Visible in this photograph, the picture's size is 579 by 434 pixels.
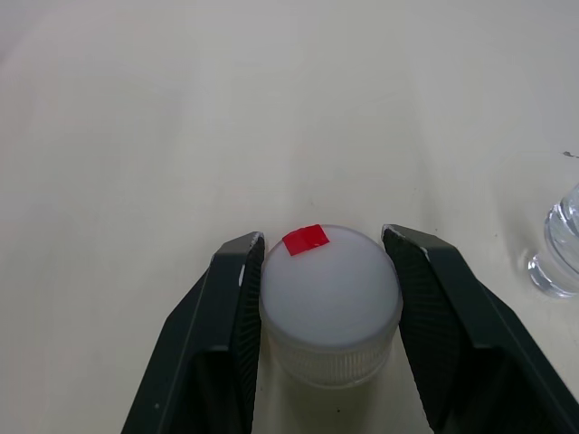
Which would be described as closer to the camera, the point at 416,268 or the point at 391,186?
the point at 416,268

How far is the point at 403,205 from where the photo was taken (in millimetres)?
122

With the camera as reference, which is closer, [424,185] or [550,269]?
[550,269]

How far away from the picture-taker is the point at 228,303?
0.065 metres

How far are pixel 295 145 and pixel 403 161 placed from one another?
4.2 centimetres

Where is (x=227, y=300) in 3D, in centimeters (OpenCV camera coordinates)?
(-1.2, 1.6, 6.5)

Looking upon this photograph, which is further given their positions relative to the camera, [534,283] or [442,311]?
[534,283]

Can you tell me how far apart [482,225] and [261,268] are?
7.8 cm

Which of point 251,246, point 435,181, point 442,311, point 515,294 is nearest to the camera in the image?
point 442,311

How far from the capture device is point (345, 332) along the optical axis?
0.240 feet

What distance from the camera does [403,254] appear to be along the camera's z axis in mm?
84

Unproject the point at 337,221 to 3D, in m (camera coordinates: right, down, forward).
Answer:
(0.016, 0.002, 0.120)

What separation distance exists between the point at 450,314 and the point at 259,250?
0.155 ft

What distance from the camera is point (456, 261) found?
7.0cm

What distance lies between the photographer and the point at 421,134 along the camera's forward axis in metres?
0.141

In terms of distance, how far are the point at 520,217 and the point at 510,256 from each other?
17mm

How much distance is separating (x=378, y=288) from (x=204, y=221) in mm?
64

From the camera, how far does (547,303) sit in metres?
0.104

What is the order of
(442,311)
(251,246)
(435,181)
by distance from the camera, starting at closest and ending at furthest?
1. (442,311)
2. (251,246)
3. (435,181)

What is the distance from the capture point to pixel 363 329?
74mm

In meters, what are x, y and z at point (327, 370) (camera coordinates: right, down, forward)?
(0.008, 0.035, 0.078)

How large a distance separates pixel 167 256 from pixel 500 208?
11.3cm

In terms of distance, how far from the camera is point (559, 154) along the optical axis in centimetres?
13.4
